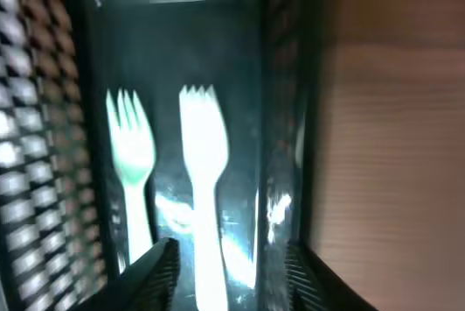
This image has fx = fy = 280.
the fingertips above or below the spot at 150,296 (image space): Above
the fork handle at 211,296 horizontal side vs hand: Left
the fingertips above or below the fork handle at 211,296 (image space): Above
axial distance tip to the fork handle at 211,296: 79 millimeters
